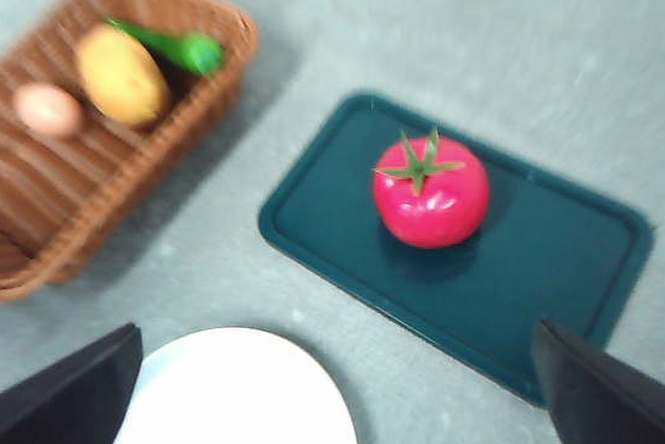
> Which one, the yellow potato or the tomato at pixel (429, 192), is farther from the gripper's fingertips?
yellow potato
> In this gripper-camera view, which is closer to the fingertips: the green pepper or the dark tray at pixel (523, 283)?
dark tray
